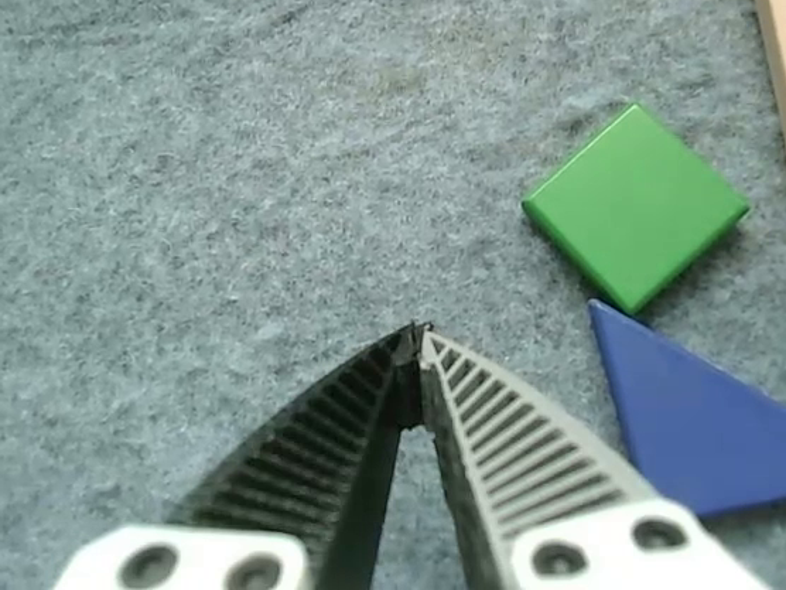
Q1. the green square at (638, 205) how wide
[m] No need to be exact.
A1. 0.04

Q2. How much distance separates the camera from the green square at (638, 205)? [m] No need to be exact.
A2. 0.14

